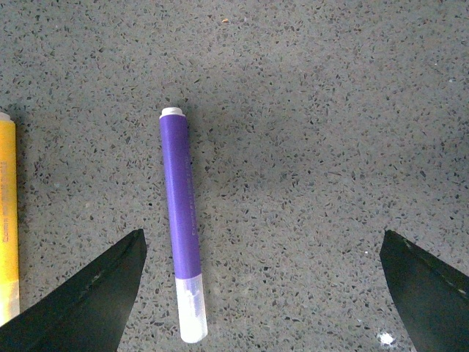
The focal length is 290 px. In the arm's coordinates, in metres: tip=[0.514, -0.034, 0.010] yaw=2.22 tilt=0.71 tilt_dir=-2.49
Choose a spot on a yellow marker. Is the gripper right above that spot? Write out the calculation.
Yellow marker: pixel (9, 218)
Going straight down, the gripper lands at: (247, 239)
Offset right in the image ≈ -0.135 m
Offset up in the image ≈ 0.009 m
Image right, in the arm's axes = (cos(yaw), sin(yaw)) = (cos(2.22), sin(2.22)) = (-0.605, 0.797)
Image up, in the arm's axes = (-sin(yaw), cos(yaw)) = (-0.797, -0.605)
Move = offset right * image right + offset up * image up = -0.135 * (-0.605, 0.797) + 0.009 * (-0.797, -0.605) = (0.075, -0.113) m
Goal = tip + move = (0.514, -0.034) + (0.075, -0.113) = (0.589, -0.147) m
Distance to move = sqrt(0.075^2 + (-0.113)^2) = 0.136 m
Lined up (within 0.02 m)? 0.136 >= 0.02, so no
